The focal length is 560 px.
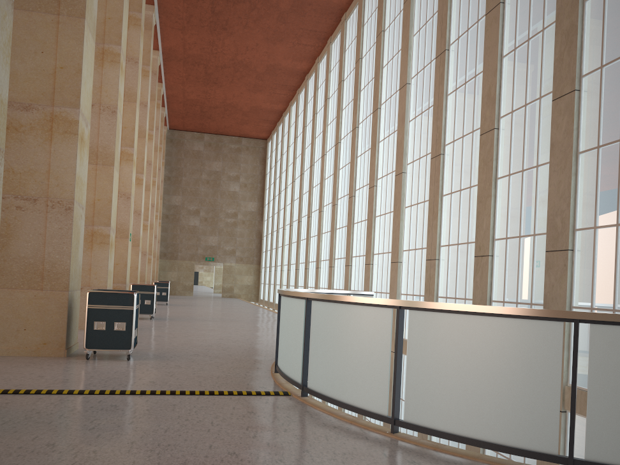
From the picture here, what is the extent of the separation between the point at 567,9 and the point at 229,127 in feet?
156

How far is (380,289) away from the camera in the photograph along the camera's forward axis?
2402 cm

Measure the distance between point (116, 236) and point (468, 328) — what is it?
21751 millimetres

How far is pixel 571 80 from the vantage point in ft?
41.6

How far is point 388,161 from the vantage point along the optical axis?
24286 millimetres

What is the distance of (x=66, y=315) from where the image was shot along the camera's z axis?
41.4ft

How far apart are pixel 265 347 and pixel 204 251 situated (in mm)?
44945

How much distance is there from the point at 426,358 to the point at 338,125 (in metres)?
26.6

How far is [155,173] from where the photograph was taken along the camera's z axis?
4551 centimetres

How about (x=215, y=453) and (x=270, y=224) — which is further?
(x=270, y=224)

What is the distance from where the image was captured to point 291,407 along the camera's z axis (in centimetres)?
855

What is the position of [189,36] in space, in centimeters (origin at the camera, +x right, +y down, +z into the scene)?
(-771, -1250, 3710)

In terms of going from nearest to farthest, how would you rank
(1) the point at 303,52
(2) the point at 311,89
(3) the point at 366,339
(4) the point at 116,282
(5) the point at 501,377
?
1. (5) the point at 501,377
2. (3) the point at 366,339
3. (4) the point at 116,282
4. (1) the point at 303,52
5. (2) the point at 311,89

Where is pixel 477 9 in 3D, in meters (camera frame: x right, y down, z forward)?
(5.09, -6.74, 17.63)

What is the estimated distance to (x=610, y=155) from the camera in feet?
37.7

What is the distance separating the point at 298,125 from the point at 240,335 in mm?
28624

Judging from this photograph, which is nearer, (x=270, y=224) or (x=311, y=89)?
(x=311, y=89)

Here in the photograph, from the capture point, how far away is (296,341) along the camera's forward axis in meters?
9.83

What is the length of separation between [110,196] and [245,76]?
2662 centimetres

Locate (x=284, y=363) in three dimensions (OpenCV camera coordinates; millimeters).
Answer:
(-490, 2478, 10561)

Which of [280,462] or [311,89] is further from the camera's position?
[311,89]

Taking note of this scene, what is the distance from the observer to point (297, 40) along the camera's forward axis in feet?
121

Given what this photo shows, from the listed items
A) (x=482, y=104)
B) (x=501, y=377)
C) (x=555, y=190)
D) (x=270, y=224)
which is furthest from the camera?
(x=270, y=224)
